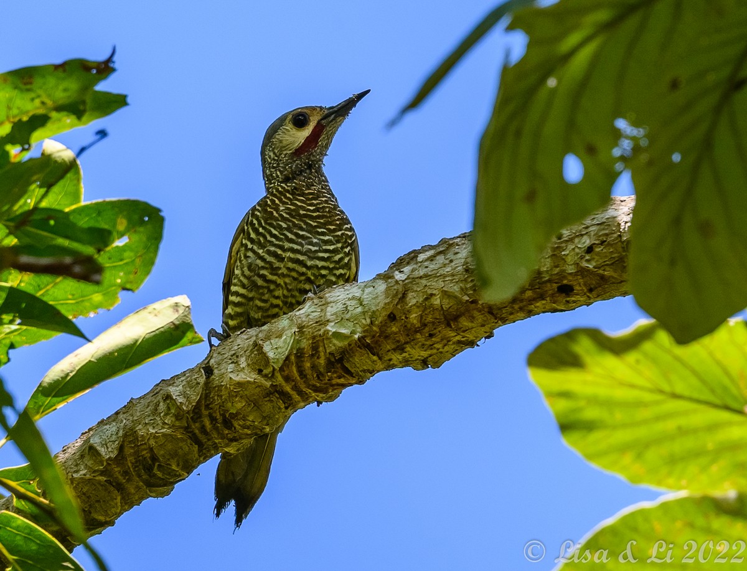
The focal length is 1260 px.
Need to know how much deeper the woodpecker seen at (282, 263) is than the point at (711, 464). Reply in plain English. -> Close to 329 mm.
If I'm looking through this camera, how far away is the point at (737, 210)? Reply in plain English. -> I'd estimate 302 mm.
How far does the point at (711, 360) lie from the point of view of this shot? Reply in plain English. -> Looks like 306 mm.
